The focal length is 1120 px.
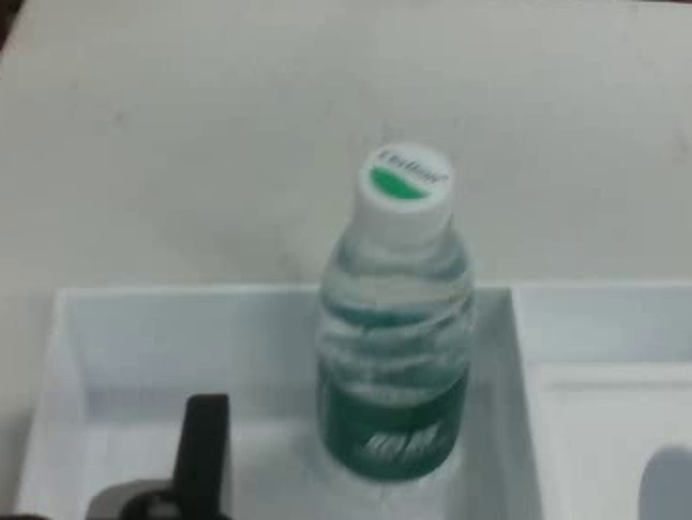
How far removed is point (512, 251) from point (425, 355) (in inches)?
7.74

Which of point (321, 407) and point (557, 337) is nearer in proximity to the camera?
point (321, 407)

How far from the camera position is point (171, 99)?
0.664m

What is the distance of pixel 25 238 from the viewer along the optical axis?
0.596 meters

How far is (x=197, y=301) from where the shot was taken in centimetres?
47.7

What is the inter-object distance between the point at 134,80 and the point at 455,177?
205 millimetres

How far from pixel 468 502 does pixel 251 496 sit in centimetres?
9.5

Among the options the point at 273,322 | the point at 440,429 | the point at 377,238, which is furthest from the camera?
the point at 273,322

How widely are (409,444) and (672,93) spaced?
32.7 centimetres

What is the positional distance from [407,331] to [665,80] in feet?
1.137

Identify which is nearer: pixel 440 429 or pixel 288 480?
pixel 440 429

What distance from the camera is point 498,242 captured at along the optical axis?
0.596m

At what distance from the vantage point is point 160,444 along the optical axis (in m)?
0.516

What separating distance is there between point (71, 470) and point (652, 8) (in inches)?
18.15

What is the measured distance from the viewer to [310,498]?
50.0cm

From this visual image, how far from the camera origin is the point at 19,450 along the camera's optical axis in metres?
0.517

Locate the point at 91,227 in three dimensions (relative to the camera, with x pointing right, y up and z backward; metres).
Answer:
(-0.137, 0.018, -0.600)

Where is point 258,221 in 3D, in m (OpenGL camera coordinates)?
(-0.047, 0.021, -0.604)

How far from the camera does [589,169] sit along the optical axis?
629mm

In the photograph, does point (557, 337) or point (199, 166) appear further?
point (199, 166)

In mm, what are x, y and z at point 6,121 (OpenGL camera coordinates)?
(-200, 82, -652)

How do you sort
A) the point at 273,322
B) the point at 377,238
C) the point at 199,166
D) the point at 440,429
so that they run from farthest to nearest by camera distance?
the point at 199,166, the point at 273,322, the point at 440,429, the point at 377,238

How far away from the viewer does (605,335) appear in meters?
0.500
